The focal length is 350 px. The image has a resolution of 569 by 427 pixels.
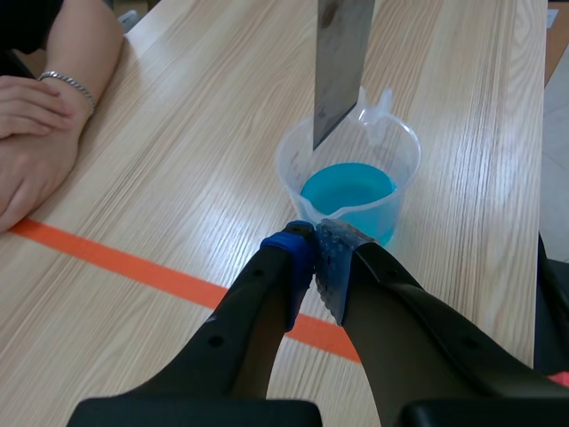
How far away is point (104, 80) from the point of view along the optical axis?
18.73 inches

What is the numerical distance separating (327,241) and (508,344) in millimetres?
206

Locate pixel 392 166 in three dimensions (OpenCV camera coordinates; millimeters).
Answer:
(80, -41, 267)

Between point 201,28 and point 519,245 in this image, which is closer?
point 519,245

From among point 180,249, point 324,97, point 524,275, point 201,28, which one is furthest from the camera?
point 201,28

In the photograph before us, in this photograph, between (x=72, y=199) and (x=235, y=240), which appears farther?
(x=72, y=199)

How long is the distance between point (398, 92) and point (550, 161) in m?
1.073

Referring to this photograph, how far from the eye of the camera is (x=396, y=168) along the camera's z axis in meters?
0.262

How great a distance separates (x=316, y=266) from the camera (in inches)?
3.88

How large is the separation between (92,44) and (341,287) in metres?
0.541

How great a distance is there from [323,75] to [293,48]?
349 mm

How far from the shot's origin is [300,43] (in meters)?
0.463

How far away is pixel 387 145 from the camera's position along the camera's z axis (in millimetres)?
259

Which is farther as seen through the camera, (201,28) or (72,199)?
(201,28)

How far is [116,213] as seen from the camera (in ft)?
1.157

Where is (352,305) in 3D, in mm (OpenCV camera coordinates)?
(15, 20, 81)

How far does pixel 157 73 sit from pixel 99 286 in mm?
317

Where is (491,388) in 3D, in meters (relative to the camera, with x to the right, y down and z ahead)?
(0.028, 0.023, 0.048)

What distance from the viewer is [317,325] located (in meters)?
0.256

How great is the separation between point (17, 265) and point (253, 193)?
0.241 meters

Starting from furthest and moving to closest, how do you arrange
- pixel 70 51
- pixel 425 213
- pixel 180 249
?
pixel 70 51
pixel 180 249
pixel 425 213

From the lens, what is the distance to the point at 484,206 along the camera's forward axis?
0.937ft

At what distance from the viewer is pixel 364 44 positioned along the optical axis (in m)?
0.165
